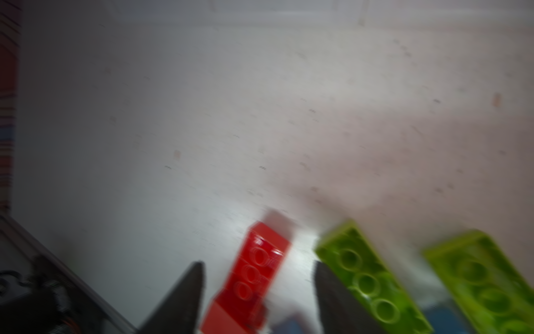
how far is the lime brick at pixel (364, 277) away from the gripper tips 7.4 cm
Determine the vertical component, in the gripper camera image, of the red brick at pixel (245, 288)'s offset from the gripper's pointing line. down by 6.2 cm
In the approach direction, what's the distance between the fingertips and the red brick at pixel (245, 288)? 3.1 cm
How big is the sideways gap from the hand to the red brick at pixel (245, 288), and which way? left by 0.7 cm
